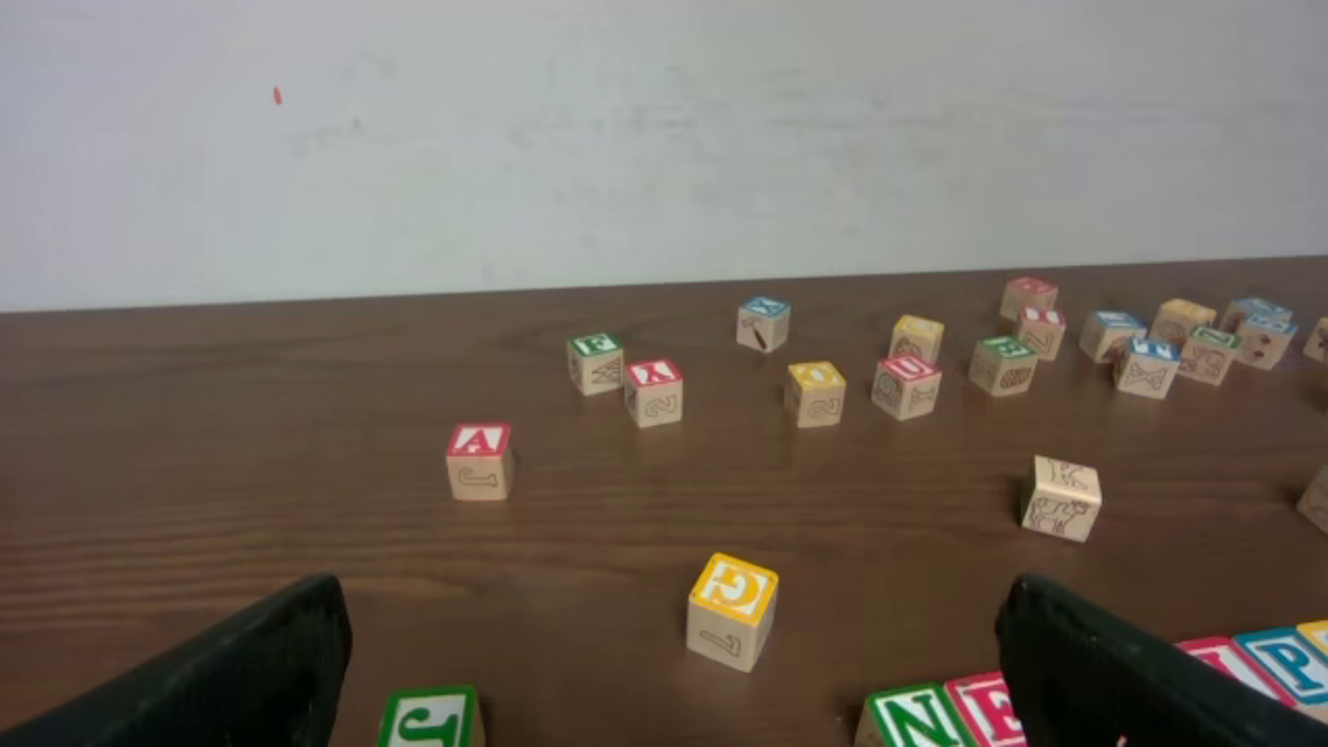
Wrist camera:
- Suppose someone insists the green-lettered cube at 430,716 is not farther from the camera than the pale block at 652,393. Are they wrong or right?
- Right
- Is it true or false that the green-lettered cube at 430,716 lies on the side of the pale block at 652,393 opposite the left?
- False
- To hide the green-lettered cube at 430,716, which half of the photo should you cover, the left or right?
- Left
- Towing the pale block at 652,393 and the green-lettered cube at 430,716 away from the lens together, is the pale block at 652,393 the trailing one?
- No
